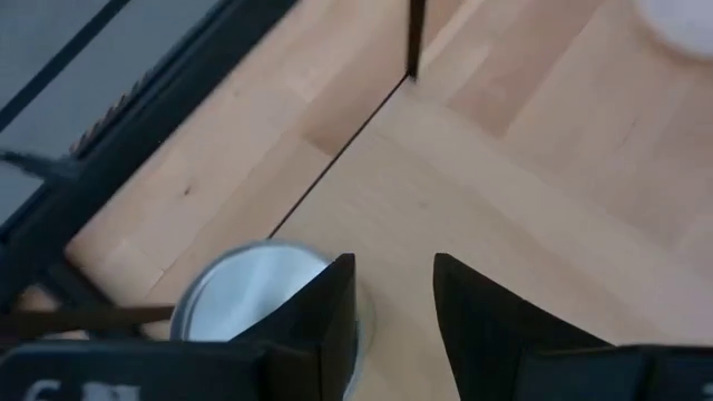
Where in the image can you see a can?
[251,292]

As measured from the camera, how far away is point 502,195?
0.736 ft

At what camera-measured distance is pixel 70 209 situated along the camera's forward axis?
28.3 centimetres

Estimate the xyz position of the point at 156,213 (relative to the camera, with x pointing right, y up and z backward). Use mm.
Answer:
(-162, -7, -287)

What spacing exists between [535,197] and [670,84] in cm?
17.1

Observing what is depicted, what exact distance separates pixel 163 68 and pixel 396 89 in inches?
7.85

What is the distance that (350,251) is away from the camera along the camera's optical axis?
0.737ft

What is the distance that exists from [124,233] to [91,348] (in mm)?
297

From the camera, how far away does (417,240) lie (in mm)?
222

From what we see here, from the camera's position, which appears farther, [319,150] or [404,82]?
[319,150]

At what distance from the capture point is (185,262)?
0.275 meters

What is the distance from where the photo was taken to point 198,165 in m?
0.294

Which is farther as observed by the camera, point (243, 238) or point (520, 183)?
point (243, 238)

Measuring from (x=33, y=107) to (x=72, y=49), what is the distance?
0.823ft

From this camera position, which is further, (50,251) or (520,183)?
(50,251)

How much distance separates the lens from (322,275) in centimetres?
8.8

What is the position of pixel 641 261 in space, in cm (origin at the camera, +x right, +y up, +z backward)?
(16.4, -3.3, -20.8)

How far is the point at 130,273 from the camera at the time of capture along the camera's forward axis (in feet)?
0.906
